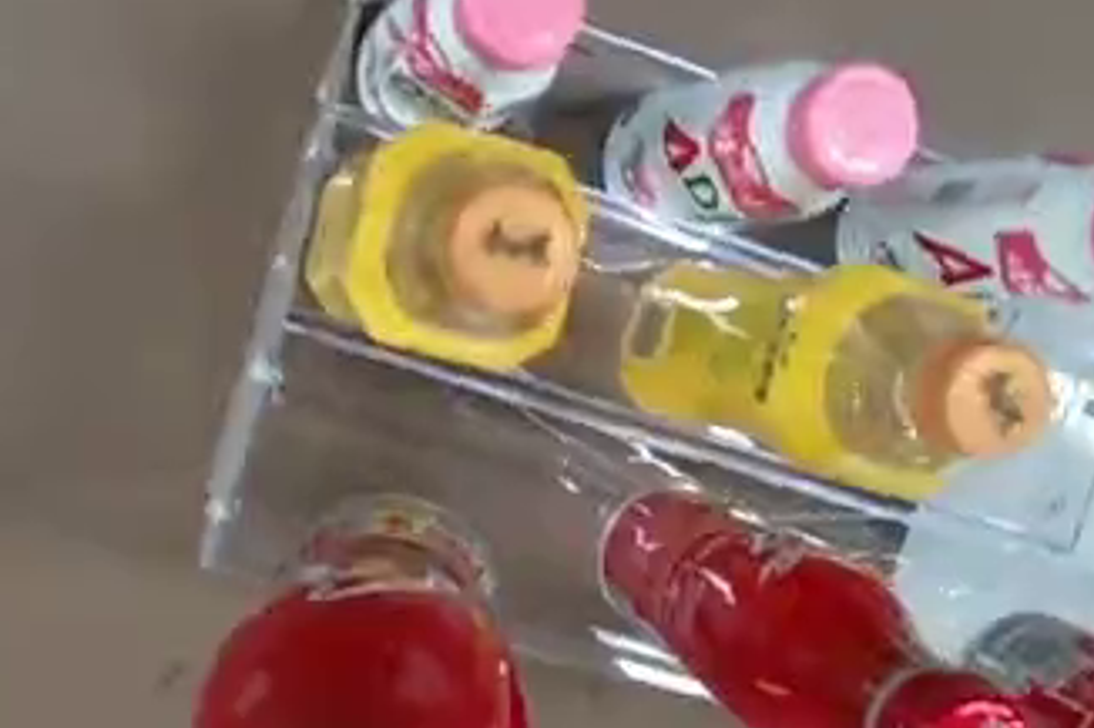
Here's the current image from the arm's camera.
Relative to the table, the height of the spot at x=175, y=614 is 0.0 cm.
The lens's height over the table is 59.9 cm.
